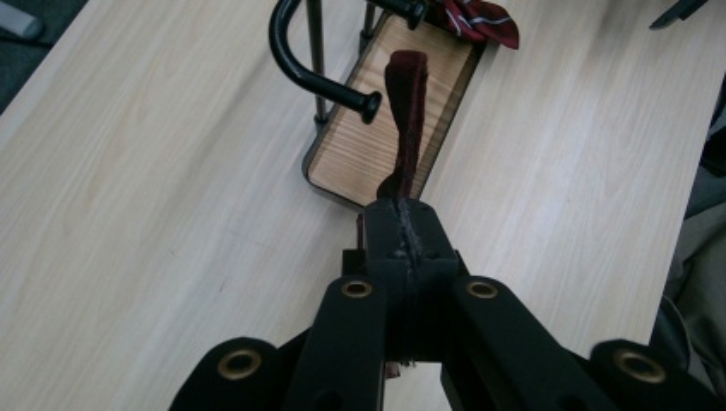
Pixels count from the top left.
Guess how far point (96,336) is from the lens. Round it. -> about 0.30 metres
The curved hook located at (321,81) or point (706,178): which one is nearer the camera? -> the curved hook located at (321,81)
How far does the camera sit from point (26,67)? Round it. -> about 1.14 metres
